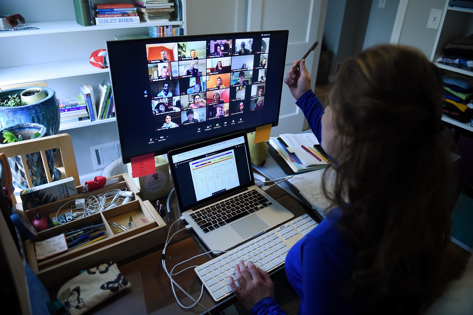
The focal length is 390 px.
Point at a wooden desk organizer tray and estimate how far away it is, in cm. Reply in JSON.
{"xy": [103, 247], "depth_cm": 106.3}
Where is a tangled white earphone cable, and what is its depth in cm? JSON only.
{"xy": [96, 203], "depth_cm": 122.6}
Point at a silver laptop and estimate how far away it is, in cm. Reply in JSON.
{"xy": [222, 192], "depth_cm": 130.7}
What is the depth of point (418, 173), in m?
0.81
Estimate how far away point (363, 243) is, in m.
0.86
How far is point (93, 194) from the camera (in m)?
1.24
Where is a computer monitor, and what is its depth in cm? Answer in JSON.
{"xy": [194, 87], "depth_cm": 121.8}
